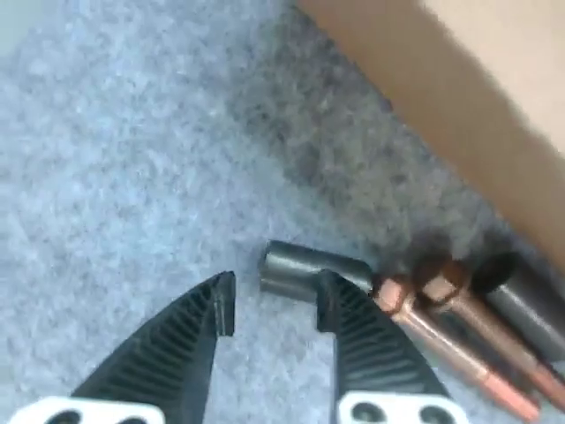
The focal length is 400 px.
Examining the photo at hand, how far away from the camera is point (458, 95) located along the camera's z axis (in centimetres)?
8.6

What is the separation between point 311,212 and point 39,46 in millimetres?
106

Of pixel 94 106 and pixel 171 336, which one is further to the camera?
pixel 94 106

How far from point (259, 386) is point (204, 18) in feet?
0.41

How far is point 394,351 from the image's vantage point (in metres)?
0.09

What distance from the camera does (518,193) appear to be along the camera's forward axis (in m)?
0.10

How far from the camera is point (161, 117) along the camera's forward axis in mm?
133

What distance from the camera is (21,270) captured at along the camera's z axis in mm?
138

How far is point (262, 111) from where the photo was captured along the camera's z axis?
0.13m

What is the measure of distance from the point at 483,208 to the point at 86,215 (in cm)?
13.3

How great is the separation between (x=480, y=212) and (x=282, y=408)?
95 mm

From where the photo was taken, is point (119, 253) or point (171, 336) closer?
point (171, 336)

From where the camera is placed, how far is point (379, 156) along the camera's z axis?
0.13 metres

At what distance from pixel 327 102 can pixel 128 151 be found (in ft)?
0.23

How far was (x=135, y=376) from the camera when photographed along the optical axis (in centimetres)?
8.3

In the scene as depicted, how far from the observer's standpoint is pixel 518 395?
0.428 feet

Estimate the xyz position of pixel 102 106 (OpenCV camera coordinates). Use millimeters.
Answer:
(-62, -35, 133)

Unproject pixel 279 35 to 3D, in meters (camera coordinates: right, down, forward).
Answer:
(-0.003, -0.057, 0.130)

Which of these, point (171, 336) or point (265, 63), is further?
point (265, 63)

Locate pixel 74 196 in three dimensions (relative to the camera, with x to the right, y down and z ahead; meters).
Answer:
(-0.073, -0.005, 0.136)
